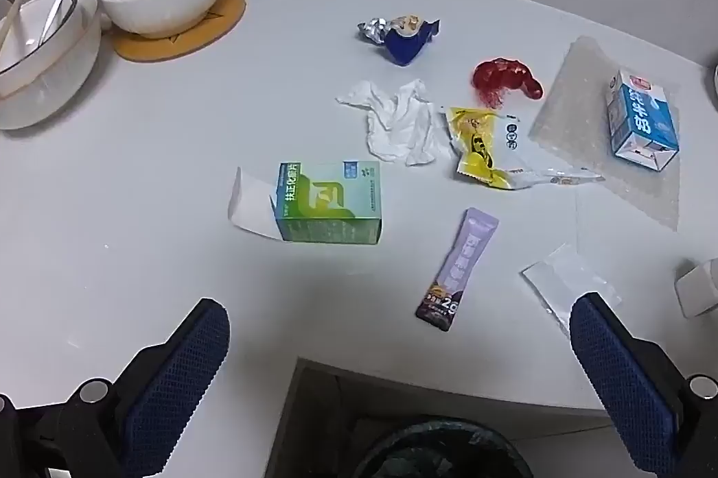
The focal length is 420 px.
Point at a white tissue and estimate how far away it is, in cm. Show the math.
Position in the image: (408, 129)
Edges: (366, 140), (432, 105)
Size in pixels = √((432 - 366)² + (140 - 105)²) = 75 px
Actual size ≈ 6.5 cm
Distance = focal length × actual size / size in pixels = 420 × 6.5 / 75 = 36.4 cm
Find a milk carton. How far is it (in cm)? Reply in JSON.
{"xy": [640, 123], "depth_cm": 37.4}
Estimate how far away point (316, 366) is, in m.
0.268
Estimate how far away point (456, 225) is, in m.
0.343
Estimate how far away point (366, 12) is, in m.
0.506
